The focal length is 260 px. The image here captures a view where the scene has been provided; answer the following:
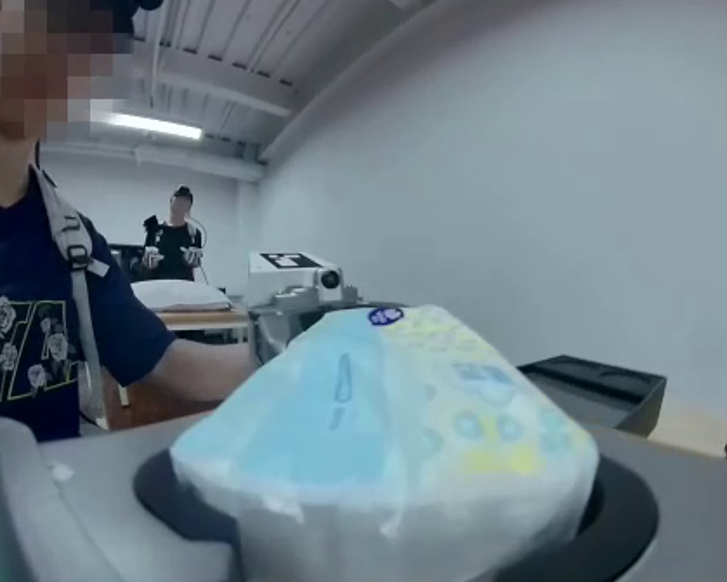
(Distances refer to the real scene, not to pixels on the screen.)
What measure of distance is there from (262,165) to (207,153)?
0.758 meters

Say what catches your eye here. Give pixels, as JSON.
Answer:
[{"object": "tissue pack", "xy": [391, 435]}]

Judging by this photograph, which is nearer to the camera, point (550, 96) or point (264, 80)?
point (550, 96)

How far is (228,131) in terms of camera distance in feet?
9.723

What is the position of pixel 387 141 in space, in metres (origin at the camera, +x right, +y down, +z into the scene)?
(0.137, -0.902, 1.446)

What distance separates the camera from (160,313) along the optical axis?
1.246 metres

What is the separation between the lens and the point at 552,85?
72.5 centimetres

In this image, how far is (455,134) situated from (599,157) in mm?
658

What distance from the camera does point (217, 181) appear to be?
3292 millimetres

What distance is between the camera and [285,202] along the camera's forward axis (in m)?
2.588

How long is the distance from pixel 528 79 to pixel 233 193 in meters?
3.669

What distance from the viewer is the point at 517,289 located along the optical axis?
948mm

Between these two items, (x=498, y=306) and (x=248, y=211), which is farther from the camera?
(x=248, y=211)

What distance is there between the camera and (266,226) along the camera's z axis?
302.5 centimetres

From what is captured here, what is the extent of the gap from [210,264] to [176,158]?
1.444 meters

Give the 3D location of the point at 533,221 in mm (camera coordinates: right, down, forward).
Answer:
(656, -270, 878)

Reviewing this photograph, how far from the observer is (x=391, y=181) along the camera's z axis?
144.8 centimetres

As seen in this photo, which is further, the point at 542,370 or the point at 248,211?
the point at 248,211
